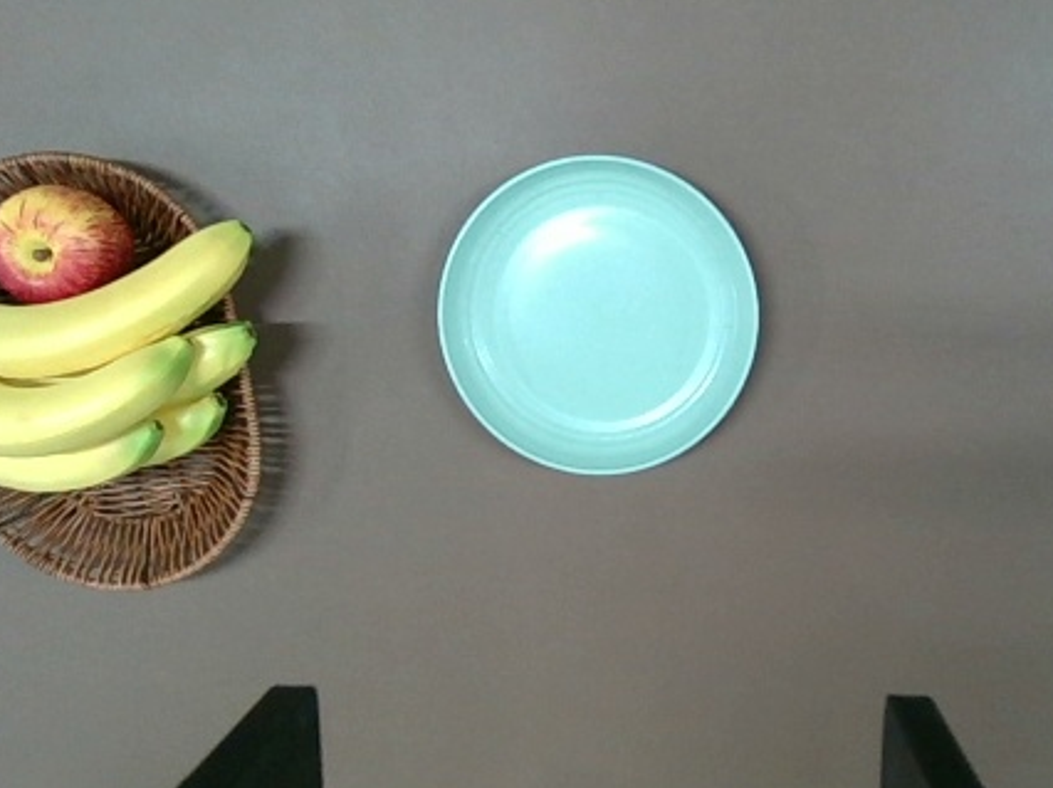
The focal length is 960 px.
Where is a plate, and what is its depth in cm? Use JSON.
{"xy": [596, 317], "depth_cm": 61.4}
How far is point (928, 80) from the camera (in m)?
0.589
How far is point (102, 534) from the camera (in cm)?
63.4
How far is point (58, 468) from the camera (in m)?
0.554
